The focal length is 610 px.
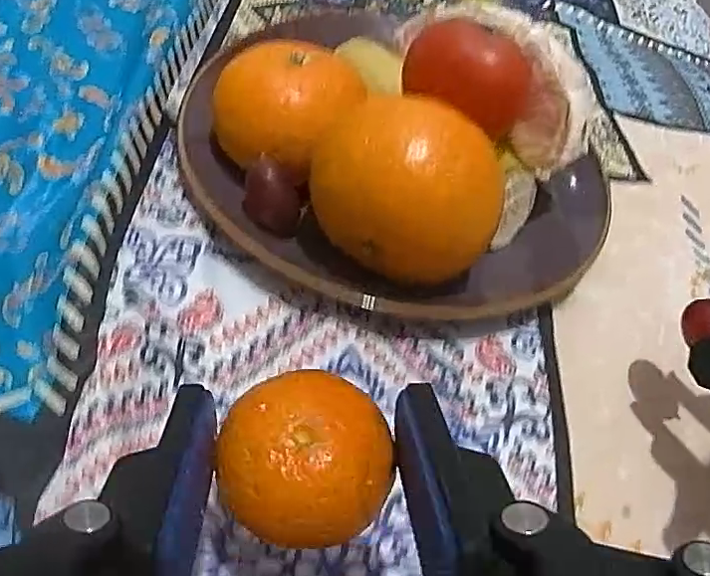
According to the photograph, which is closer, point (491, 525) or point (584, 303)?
point (491, 525)

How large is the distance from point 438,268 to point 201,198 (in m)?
0.089

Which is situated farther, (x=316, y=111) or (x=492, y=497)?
(x=316, y=111)

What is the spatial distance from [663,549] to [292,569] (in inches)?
5.05

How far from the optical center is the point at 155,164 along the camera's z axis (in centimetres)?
23.1

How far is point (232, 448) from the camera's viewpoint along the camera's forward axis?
114mm

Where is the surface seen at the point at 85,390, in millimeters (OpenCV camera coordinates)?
(-79, 31, 167)

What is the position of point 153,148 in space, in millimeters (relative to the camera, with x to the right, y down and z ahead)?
(-80, -56, 232)

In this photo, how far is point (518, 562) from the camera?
75 mm

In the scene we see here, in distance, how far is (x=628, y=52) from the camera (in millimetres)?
411

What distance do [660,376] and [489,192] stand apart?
0.370 feet

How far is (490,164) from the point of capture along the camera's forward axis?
195 millimetres

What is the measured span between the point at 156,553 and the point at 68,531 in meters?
0.013

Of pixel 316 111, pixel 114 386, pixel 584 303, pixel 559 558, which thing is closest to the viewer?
pixel 559 558

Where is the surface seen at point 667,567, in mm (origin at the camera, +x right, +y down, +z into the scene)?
(44, 40, 72)

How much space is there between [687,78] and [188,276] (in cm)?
39.2

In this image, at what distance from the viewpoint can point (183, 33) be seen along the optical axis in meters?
0.260

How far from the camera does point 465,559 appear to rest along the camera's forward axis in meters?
0.077

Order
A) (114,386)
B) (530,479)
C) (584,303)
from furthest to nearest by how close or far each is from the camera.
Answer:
1. (584,303)
2. (530,479)
3. (114,386)

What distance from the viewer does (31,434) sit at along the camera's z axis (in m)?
0.155

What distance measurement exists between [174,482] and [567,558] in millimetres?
59

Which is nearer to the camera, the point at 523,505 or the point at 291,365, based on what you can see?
the point at 523,505

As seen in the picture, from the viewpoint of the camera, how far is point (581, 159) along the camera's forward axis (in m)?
0.275
